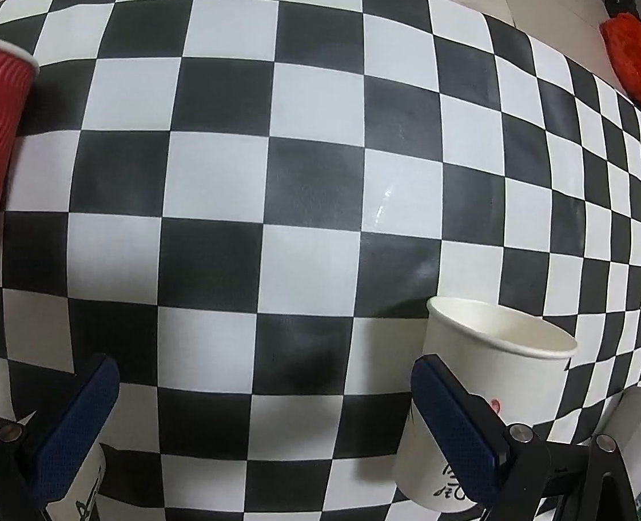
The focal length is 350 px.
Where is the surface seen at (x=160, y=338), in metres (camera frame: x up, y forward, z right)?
(-0.035, 0.143, -0.070)

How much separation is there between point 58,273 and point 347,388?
0.492ft

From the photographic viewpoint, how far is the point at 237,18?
144 millimetres

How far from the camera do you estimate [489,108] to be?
0.588 ft

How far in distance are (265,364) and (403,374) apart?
0.235ft

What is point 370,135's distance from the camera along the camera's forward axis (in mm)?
161

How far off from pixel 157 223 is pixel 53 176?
60mm

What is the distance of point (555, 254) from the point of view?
0.645 feet

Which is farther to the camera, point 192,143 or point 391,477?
point 391,477

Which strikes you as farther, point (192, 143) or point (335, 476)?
point (335, 476)

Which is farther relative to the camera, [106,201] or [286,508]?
[286,508]

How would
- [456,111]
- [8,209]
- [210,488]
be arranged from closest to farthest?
[8,209], [210,488], [456,111]

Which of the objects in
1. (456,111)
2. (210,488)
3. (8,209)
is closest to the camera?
(8,209)

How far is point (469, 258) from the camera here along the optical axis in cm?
17.8

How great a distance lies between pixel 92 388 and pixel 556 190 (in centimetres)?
26.6

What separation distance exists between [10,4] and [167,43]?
0.132 metres

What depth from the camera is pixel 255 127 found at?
149 millimetres

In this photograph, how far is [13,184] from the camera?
12.2 centimetres

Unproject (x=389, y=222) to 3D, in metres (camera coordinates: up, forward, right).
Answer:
(0.018, 0.166, 0.033)

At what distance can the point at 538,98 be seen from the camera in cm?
19.1

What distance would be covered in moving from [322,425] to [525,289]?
142 mm

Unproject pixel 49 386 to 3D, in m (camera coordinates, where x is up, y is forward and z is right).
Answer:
(-0.066, 0.130, -0.133)

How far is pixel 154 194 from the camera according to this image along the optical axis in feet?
0.458
